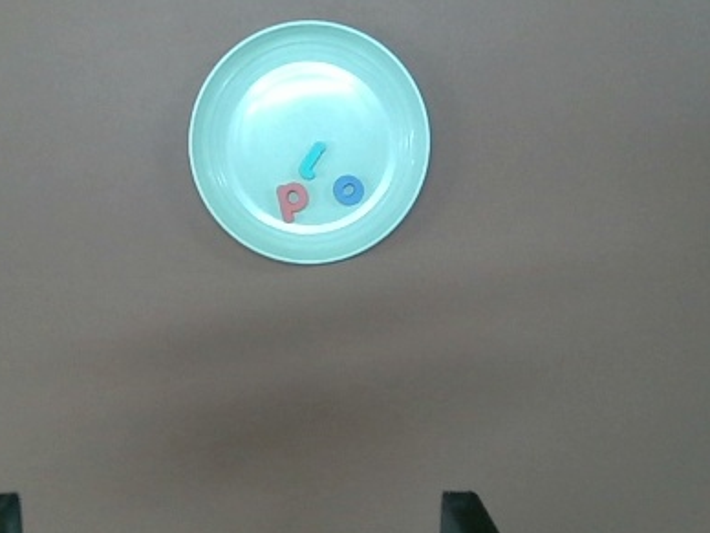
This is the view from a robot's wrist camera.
Query: In this picture, how far from the camera is the green plate at pixel (308, 94)?
Result: Approx. 596 millimetres
Query: Grasp planning: width of the green plate at pixel (308, 94)?
Result: Approx. 197 millimetres
